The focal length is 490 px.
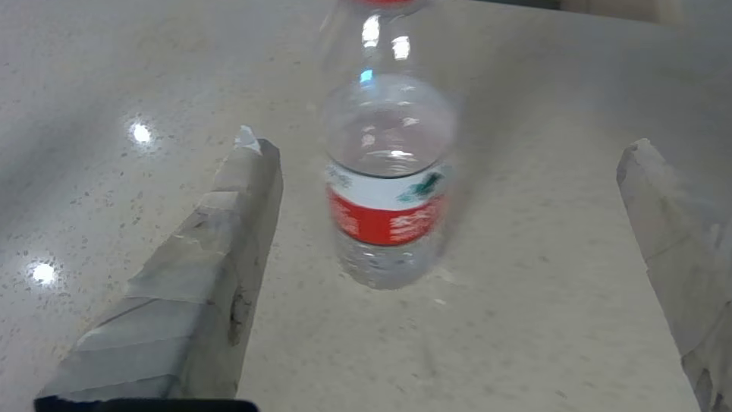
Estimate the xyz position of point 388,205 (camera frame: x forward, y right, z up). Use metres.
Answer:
(0.207, 0.010, 0.000)

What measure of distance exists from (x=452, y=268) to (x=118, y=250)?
21.3 centimetres

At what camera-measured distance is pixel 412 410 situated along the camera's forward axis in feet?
0.830

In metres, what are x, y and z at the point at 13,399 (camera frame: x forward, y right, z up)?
(0.281, -0.187, -0.103)

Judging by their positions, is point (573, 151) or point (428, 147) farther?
point (573, 151)

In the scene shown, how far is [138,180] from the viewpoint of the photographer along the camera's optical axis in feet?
1.183

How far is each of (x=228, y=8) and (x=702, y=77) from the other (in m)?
0.425

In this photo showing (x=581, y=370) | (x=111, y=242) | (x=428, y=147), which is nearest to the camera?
(x=428, y=147)

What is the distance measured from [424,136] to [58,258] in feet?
0.875

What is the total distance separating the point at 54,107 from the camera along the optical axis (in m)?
0.413

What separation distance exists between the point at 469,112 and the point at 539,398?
211mm

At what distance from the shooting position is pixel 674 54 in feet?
1.276

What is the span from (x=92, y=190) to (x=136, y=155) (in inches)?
1.49

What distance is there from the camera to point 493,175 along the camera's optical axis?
33.3 cm

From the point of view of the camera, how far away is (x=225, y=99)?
401 millimetres

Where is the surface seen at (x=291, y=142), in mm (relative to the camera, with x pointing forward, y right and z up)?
(367, -54, 47)

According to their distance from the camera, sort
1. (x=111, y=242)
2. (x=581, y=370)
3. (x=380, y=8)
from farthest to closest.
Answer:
(x=111, y=242), (x=581, y=370), (x=380, y=8)

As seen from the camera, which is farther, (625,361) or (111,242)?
(111,242)

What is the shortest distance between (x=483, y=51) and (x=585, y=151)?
0.430 feet

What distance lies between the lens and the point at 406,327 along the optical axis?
278 mm

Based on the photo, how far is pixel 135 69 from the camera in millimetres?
431

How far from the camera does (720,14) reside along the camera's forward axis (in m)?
0.416

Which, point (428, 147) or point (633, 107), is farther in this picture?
point (633, 107)
